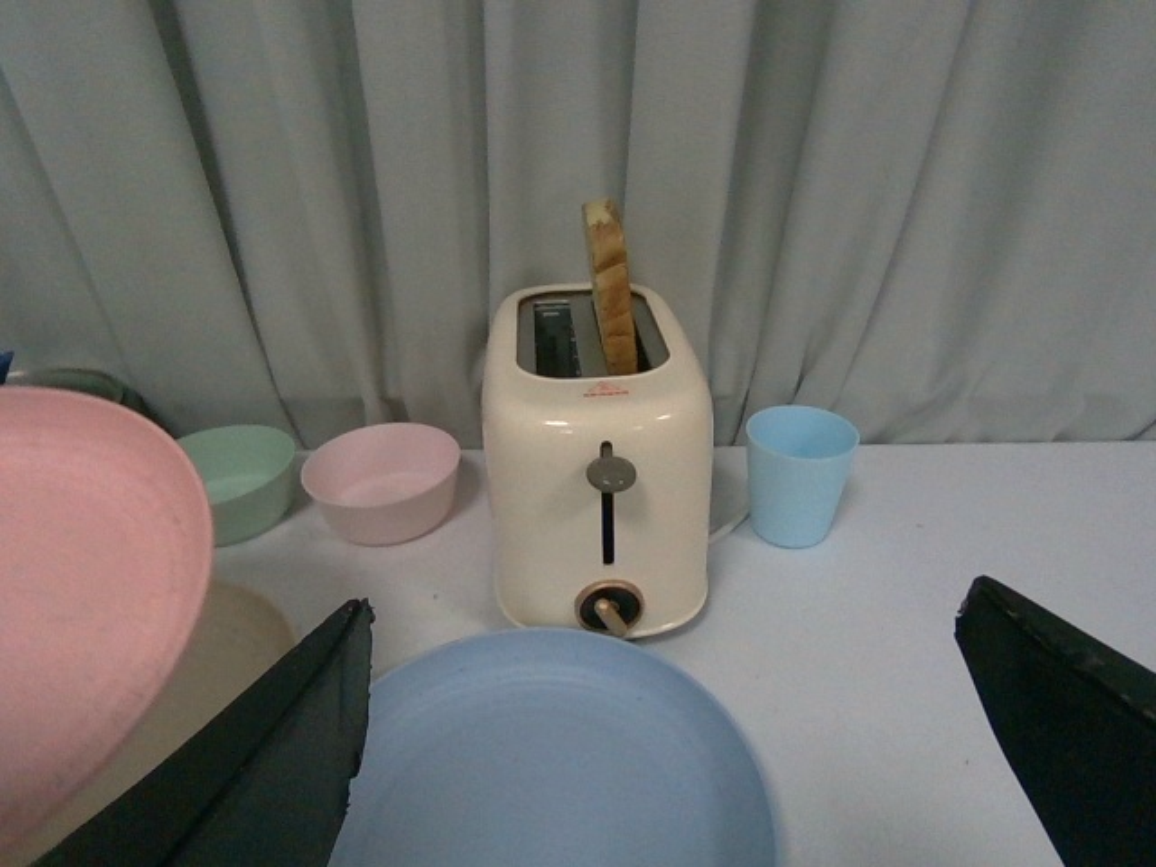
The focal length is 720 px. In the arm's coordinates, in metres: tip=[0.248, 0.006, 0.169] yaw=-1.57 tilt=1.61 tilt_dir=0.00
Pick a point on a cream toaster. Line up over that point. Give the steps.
Cream toaster: pixel (605, 454)
Going straight down, the gripper lands: below the picture
Offset right in the picture ≈ 0.003 m
Offset up in the picture ≈ 0.240 m
Picture right, in the arm's axes = (cos(yaw), sin(yaw)) = (cos(-1.57), sin(-1.57)) = (0.001, -1.000)
Picture up, in the arm's axes = (-sin(yaw), cos(yaw)) = (1.000, 0.001)
Move = offset right * picture right + offset up * picture up = 0.003 * (0.001, -1.000) + 0.240 * (1.000, 0.001) = (0.240, -0.003) m
Goal = tip + move = (0.248, 0.006) + (0.240, -0.003) = (0.488, 0.003) m
Length of the move = sqrt(0.240^2 + (-0.003)^2) = 0.240 m
Already lined up (within 0.02 m)? 0.240 >= 0.02, so no
